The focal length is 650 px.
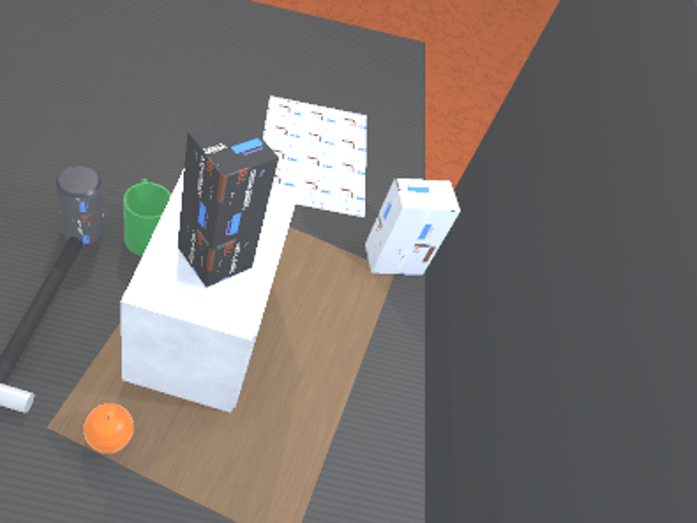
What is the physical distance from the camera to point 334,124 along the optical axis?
53.53 inches

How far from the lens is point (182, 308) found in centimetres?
76.0

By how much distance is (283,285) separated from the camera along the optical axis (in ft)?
3.515

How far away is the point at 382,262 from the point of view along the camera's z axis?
1116 mm

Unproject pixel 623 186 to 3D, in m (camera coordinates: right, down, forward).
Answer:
(0.439, -0.121, 1.117)

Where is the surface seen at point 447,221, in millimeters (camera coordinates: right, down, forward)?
(153, -63, 1055)

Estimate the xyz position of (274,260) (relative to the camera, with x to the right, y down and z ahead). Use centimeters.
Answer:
(-9.7, -0.1, 84.2)

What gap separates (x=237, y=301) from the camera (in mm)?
788

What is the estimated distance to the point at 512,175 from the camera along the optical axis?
159.4cm

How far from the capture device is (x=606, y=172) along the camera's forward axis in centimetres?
118.1

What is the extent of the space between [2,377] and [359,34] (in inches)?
45.31

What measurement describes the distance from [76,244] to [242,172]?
46.2cm

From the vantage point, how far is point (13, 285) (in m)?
0.935

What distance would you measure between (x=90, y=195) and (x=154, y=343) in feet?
0.912

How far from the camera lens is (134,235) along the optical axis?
0.996 metres

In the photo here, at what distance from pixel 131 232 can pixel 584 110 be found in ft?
2.899

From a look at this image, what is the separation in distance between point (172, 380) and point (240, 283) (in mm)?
184
